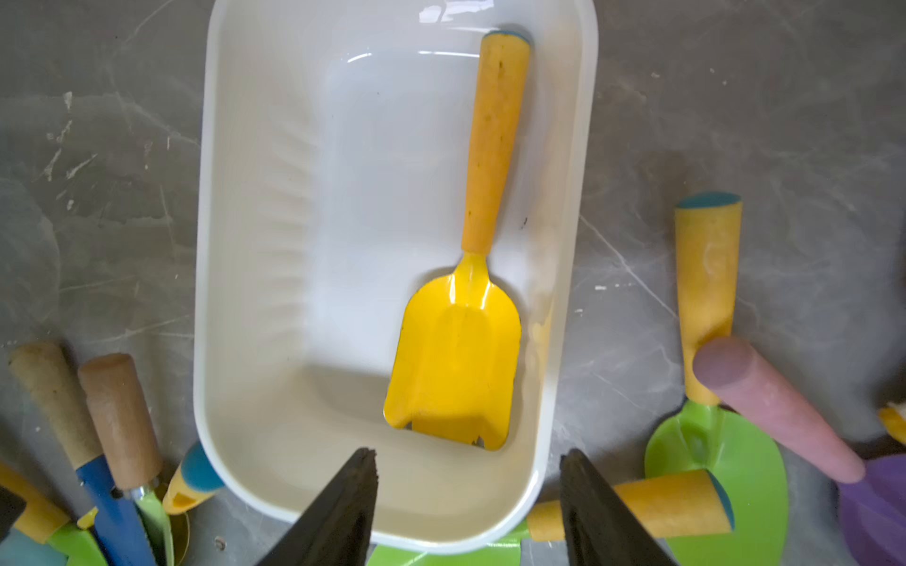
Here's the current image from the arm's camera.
**Question:** Should a person facing the camera turn right to look at the purple shovel?
**Answer:** No.

**Question:** Would nudging the purple shovel leftward in the camera's view give it more room from the yellow handle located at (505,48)?
**Answer:** No.

